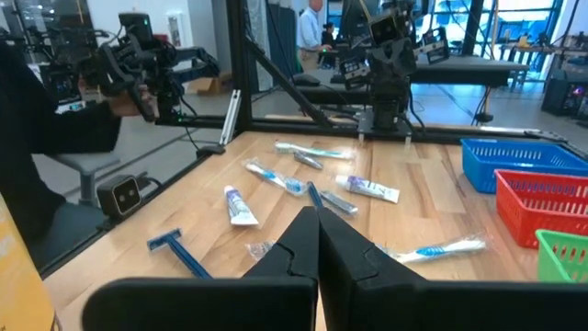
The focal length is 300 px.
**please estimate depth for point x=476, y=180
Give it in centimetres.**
Around 47.5 centimetres.

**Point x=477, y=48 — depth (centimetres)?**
The camera is 133.7 centimetres from point x=477, y=48.

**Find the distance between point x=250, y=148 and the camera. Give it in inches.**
Around 26.5 inches.

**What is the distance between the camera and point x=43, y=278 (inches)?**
Around 12.5 inches.

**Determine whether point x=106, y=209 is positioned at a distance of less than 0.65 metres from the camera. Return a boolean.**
True

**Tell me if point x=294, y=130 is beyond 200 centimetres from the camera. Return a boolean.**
False

